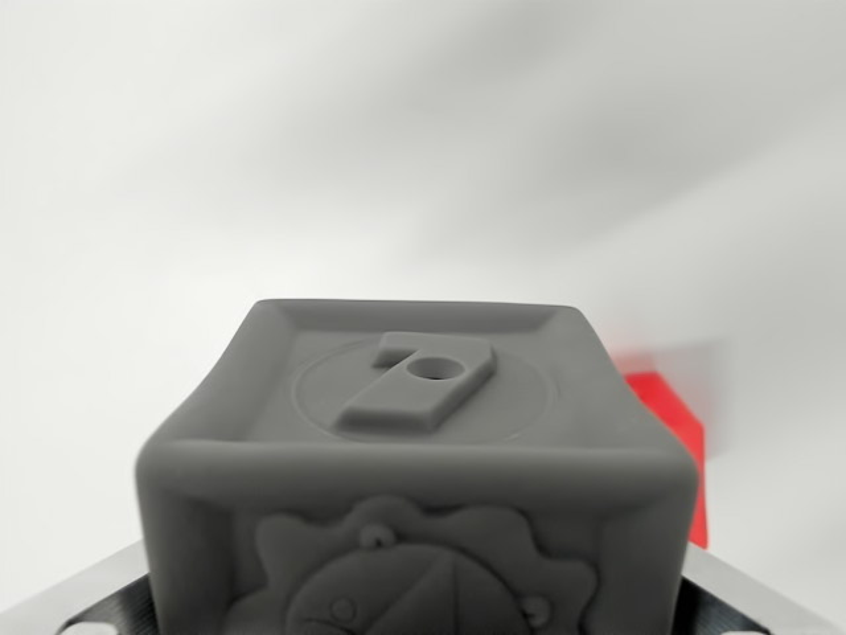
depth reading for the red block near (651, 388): 0.28 metres.
